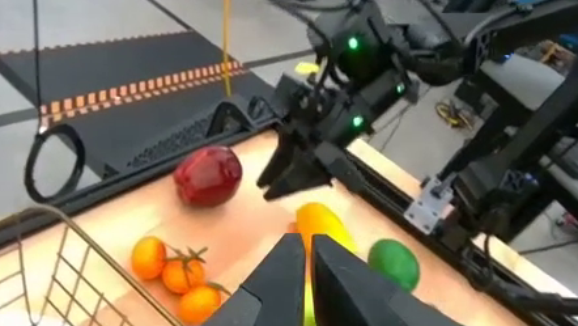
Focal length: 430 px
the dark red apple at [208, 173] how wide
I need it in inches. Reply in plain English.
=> Width-wise, the dark red apple at [208, 173] comes in at 3.4 in.
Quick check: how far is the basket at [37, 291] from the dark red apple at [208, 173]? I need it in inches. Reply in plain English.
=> The segment joining the basket at [37, 291] and the dark red apple at [208, 173] has a length of 9.0 in.
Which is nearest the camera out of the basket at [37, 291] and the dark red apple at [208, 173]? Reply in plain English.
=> Checking the basket at [37, 291] against the dark red apple at [208, 173], the one with less depth is the basket.
